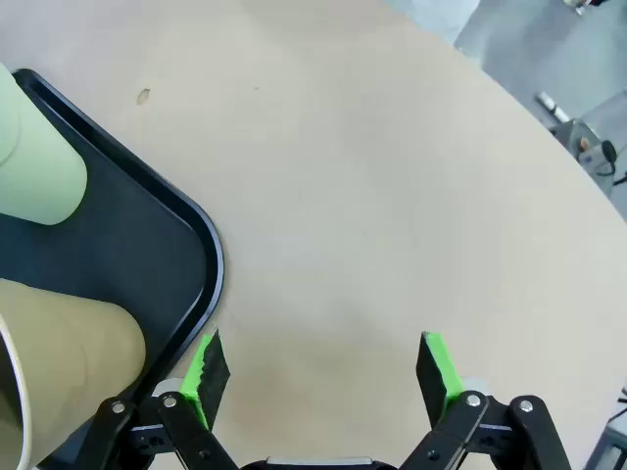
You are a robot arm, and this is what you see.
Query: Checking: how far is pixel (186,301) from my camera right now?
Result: 234 mm
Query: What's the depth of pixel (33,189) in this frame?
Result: 169 mm
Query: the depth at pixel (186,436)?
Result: 78 mm
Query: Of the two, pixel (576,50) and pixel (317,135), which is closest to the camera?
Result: pixel (317,135)
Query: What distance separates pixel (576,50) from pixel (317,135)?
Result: 2487 mm
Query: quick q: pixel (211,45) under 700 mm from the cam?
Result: yep
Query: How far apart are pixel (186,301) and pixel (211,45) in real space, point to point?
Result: 218 mm
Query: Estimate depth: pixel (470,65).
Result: 307 mm
